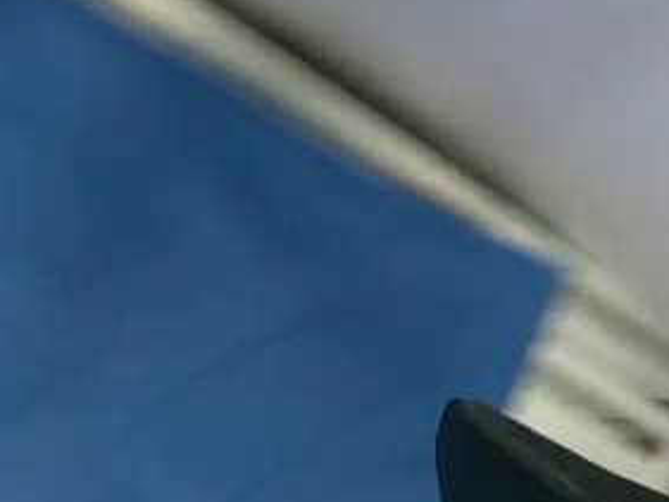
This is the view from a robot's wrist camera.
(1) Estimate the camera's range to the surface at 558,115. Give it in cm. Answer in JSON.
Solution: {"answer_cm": 28.5}
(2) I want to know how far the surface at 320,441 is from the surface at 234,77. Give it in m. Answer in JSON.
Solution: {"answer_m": 0.125}
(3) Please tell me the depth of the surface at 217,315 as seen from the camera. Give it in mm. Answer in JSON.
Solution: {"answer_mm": 307}
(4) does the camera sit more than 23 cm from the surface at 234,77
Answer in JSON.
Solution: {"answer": true}
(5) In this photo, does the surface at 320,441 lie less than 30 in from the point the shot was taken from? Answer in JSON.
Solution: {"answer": true}
